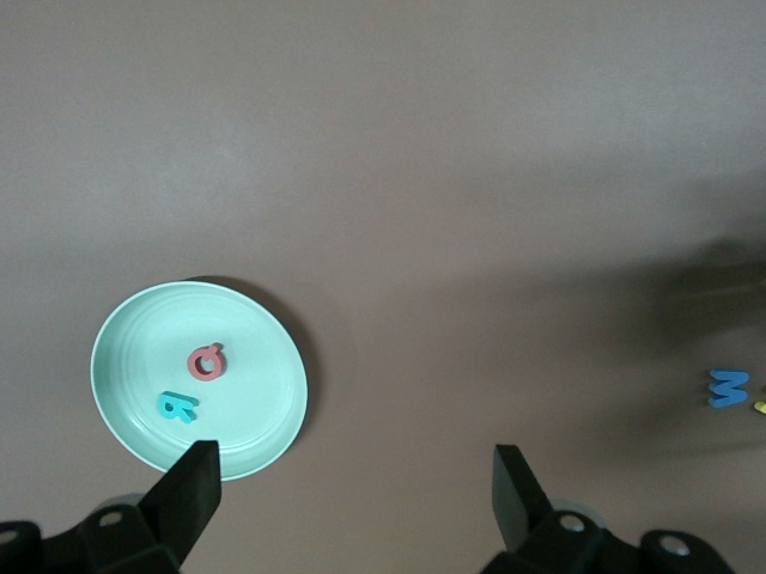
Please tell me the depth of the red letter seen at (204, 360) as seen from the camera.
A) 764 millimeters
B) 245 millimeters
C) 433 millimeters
C
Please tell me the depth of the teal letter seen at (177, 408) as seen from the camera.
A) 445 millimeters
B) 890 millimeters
A
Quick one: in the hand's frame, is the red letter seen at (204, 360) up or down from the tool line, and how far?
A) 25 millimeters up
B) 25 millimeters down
B
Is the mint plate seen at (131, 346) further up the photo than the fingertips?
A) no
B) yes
B
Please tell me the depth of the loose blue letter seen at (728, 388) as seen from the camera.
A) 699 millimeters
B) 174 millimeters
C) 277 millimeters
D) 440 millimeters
D
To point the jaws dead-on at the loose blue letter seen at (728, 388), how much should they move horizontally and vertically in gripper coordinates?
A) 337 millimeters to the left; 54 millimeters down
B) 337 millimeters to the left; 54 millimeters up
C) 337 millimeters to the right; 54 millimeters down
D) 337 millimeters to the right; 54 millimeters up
C
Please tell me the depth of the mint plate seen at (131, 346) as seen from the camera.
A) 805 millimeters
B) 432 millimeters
B
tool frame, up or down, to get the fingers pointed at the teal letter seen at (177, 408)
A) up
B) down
B
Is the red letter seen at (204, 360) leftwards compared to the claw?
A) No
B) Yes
B
